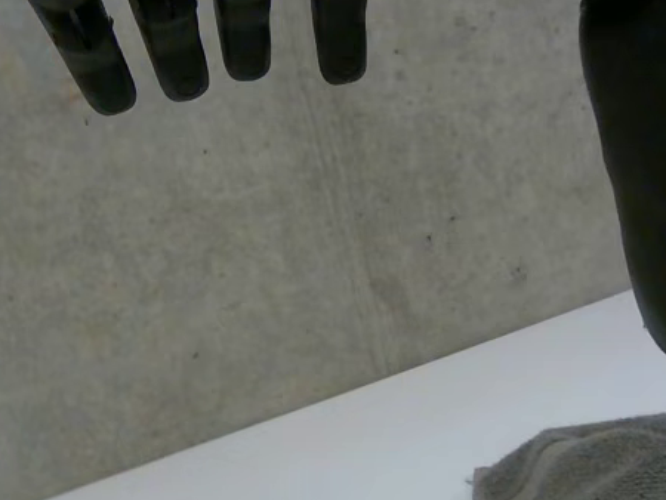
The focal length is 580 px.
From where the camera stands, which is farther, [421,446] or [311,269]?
[311,269]

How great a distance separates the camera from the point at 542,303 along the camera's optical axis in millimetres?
773

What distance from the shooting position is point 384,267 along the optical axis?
2.334ft

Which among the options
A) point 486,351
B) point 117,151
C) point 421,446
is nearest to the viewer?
point 421,446

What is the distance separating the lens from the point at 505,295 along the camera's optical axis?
75.7 centimetres

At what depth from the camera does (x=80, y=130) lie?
61.5cm

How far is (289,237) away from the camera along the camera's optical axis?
0.679m

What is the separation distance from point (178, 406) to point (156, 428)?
0.034 metres

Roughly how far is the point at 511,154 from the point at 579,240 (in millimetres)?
157

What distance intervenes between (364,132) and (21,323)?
430 mm

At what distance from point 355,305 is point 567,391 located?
10.20 inches

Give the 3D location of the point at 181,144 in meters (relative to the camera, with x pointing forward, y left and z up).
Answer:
(0.641, 0.165, 0.115)

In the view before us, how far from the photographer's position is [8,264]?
60.7cm

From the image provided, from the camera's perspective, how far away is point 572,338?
689mm

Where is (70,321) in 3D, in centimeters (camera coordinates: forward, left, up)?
(62.6, 28.0, -7.7)

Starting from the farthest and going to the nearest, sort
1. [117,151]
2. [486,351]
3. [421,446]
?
1. [486,351]
2. [117,151]
3. [421,446]

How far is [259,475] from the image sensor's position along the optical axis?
557 mm

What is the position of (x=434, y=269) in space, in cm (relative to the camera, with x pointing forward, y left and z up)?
(72.9, -12.8, -2.5)

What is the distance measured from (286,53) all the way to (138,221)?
0.249 metres

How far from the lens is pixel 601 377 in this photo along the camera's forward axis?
0.576m

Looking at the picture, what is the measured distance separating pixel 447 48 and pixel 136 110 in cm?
37.3

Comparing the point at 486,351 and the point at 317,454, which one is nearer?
the point at 317,454
